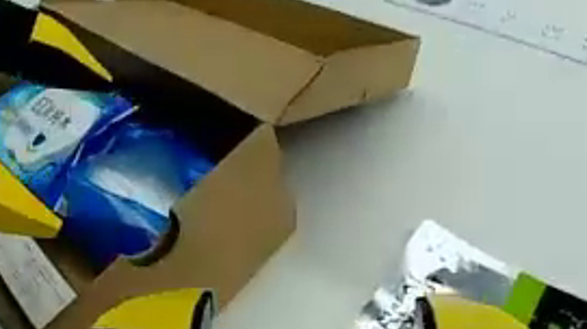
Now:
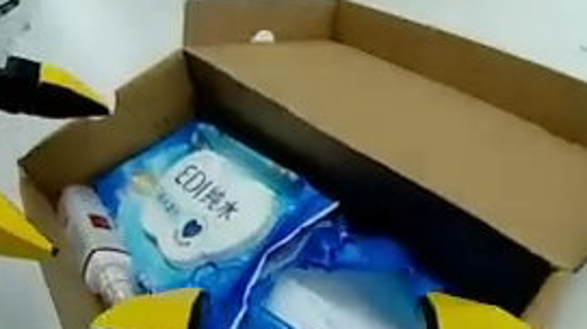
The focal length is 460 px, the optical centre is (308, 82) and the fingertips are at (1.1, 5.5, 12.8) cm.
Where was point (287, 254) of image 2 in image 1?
[102, 145]
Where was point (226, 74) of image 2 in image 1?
[72, 22]
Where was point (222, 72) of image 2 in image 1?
[69, 20]
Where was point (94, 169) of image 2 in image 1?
out of view
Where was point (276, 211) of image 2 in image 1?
[97, 118]
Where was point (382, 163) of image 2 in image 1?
[178, 75]
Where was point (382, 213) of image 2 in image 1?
[171, 111]
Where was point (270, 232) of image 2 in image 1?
[89, 129]
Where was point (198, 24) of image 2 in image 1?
out of view
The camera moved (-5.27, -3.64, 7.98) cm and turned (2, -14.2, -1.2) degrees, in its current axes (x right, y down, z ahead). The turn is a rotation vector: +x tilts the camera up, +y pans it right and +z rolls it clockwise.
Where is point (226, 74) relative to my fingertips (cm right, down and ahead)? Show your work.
Same point in image 1: (72, 22)
Lens distortion: too large to triangulate
Estimated depth ≈ 28.6 cm
Right of the camera = (x - centre x) * depth / focal length = (226 - 308) * 28.6 / 460 = -5.1 cm
Down from the camera = (y - centre y) * depth / focal length = (74 - 82) * 28.6 / 460 = -0.5 cm
From the fingertips = (right, down, depth) - fingertips = (-5.1, -0.5, 28.6) - (1.1, 5.5, 12.8) = (-6.2, -6.0, 15.8) cm
If I closed now, would that point be between the fingertips? no
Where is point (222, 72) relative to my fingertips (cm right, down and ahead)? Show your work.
Same point in image 1: (69, 20)
Lens distortion: too large to triangulate
Estimated depth ≈ 28.9 cm
Right of the camera = (x - centre x) * depth / focal length = (222 - 308) * 28.9 / 460 = -5.4 cm
Down from the camera = (y - centre y) * depth / focal length = (72 - 82) * 28.9 / 460 = -0.6 cm
From the fingertips = (right, down, depth) - fingertips = (-5.4, -0.6, 28.9) - (1.1, 5.5, 12.8) = (-6.5, -6.1, 16.1) cm
If I closed now, would that point be between the fingertips? no
